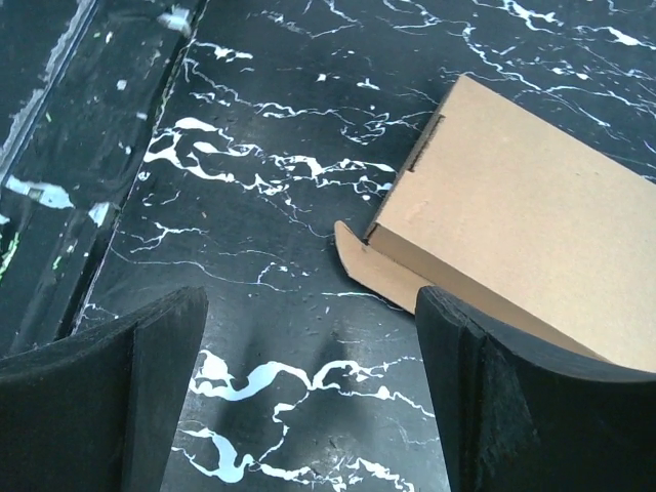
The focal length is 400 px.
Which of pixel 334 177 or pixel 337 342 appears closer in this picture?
pixel 337 342

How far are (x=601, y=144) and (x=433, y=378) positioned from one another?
0.281 m

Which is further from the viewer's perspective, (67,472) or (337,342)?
(337,342)

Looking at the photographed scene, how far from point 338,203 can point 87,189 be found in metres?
0.156

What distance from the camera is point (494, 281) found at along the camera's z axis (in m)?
0.227

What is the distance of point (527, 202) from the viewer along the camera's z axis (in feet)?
0.807

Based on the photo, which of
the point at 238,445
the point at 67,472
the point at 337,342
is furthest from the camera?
the point at 337,342

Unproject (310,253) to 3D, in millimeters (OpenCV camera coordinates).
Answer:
(-12, 2, 252)

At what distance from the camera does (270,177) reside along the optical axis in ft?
0.864

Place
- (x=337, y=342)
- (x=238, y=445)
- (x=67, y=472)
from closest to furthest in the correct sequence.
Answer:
(x=67, y=472)
(x=238, y=445)
(x=337, y=342)

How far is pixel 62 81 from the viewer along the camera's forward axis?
265 mm

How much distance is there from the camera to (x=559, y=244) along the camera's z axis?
0.240 m

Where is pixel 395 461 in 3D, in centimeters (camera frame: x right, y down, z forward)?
(3.7, 11.7, 22.2)

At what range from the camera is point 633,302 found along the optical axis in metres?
0.235

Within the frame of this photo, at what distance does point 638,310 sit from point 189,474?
0.878ft

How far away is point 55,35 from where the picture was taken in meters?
0.273

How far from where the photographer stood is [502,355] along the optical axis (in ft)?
0.278

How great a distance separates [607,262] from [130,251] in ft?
0.935

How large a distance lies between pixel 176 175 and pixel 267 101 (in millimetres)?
81

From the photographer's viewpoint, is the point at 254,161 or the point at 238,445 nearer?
the point at 238,445

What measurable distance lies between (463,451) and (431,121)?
0.738 feet

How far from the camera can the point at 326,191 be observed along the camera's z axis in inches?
10.48

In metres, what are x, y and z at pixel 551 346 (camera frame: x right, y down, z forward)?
(0.049, 0.021, 0.087)
